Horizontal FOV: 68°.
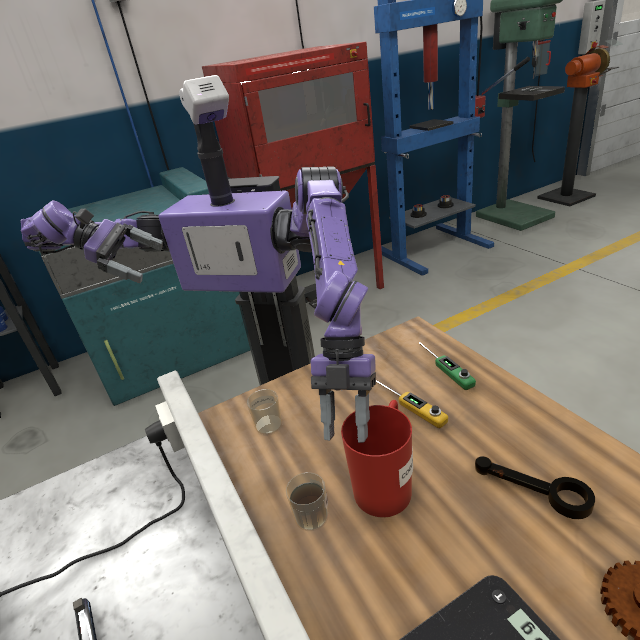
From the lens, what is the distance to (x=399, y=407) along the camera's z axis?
38.74 inches

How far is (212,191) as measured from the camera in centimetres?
127.0

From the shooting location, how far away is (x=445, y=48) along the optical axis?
347.0 centimetres

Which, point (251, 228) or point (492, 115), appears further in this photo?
point (492, 115)

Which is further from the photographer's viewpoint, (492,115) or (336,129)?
(492,115)

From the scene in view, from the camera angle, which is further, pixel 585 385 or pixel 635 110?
pixel 635 110

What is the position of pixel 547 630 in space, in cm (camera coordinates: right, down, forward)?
(28.3, 38.6, 58.7)

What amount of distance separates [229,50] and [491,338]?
7.427 feet

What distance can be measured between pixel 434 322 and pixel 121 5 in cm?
242.1

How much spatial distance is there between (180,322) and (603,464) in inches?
85.14

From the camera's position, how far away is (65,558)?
0.787 meters

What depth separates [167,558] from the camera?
0.761 metres

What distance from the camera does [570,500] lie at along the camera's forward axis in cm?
75.2

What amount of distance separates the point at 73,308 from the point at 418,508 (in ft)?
6.681

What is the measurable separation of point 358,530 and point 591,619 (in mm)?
328

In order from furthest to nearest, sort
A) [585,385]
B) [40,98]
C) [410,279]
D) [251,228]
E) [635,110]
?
[635,110] > [410,279] > [40,98] > [585,385] > [251,228]

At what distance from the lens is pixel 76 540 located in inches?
32.03

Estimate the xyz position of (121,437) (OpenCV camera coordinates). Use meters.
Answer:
(-0.991, 0.587, 2.358)

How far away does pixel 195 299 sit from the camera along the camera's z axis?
2547mm

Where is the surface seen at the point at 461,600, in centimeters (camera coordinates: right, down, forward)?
(18.9, 37.5, 63.1)

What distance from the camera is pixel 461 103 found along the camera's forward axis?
10.910 feet

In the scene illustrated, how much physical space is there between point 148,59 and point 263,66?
753mm

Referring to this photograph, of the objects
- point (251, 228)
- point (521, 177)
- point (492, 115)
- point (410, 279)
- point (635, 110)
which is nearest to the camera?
point (251, 228)
